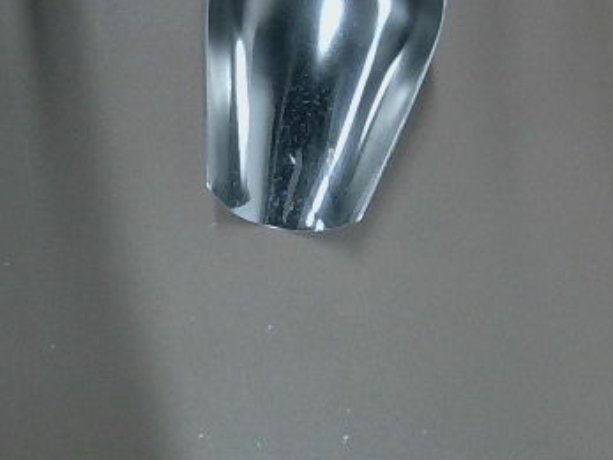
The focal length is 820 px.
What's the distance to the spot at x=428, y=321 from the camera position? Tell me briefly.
Seen from the camera, the spot at x=428, y=321 lies at a depth of 38.2 centimetres.
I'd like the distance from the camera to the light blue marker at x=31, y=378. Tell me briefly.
I can't answer that: there isn't a light blue marker in the photo.
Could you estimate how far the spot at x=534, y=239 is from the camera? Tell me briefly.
The estimated depth of the spot at x=534, y=239 from the camera is 38.3 centimetres.
